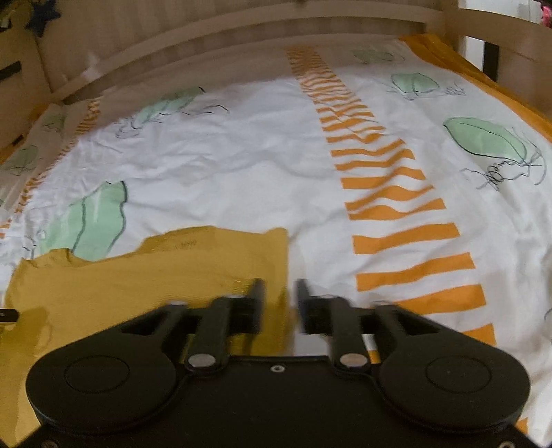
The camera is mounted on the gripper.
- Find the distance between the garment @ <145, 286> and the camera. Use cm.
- approx. 20 cm
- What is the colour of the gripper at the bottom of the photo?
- Black
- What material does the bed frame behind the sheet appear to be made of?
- The bed frame appears to be made of wood.
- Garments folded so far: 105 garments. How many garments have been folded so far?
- A total of 105 garments have been folded so far.
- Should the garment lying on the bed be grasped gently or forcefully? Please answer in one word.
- Gently
